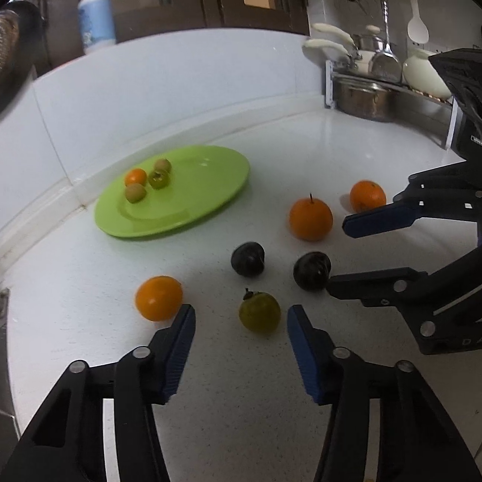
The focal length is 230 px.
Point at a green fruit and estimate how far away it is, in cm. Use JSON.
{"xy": [258, 308], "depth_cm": 13.8}
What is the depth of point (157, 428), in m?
0.107
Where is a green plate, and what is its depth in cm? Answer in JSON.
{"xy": [207, 176], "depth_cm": 30.0}
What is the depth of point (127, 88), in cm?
26.9
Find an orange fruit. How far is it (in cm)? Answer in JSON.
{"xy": [158, 298], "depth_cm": 14.9}
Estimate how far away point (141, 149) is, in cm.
34.3
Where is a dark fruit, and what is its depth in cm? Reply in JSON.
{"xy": [312, 268], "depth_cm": 15.3}
